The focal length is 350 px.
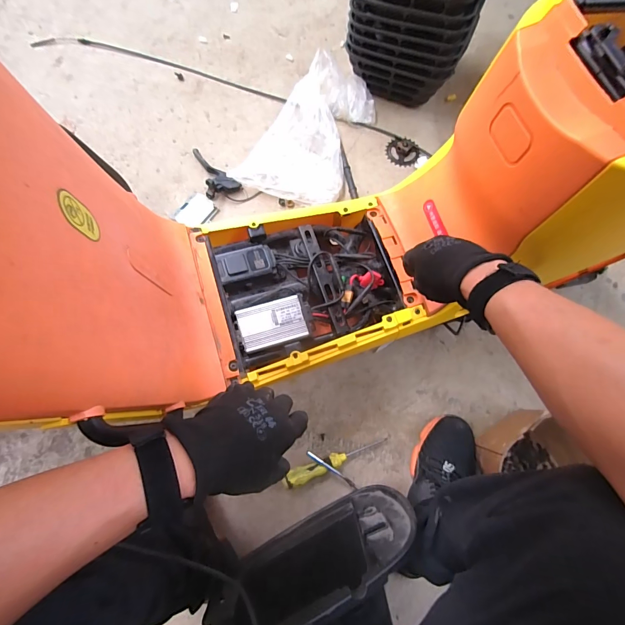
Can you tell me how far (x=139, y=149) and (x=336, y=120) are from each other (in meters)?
0.503

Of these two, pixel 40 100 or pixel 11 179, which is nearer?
pixel 11 179

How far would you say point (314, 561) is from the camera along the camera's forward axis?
23.07 inches

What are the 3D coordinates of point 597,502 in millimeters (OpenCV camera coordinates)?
(181, 121, 225)

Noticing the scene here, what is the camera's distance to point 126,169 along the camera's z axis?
0.848 metres

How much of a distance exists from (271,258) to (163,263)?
0.190 metres

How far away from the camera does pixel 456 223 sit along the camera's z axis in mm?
516

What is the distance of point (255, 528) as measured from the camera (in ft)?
2.059

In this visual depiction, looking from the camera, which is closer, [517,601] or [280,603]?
[517,601]

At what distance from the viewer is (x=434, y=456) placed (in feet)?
2.008

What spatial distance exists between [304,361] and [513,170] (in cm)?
35.8

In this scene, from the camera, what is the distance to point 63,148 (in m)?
0.316

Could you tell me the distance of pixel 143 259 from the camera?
0.396 meters

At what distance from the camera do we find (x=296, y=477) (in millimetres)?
627

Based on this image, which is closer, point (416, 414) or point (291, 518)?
point (291, 518)

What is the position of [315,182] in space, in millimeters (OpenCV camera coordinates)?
(8, -309, 839)

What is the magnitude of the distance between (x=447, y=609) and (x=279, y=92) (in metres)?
1.089

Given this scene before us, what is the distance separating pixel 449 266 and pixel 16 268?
0.356m

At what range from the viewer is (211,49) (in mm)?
978

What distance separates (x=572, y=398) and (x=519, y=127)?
0.289 m

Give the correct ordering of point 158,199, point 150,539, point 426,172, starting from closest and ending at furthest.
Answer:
point 150,539, point 426,172, point 158,199

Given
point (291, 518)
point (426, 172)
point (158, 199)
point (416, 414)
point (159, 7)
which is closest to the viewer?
point (426, 172)

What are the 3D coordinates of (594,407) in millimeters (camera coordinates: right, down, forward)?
(176, 59, 220)
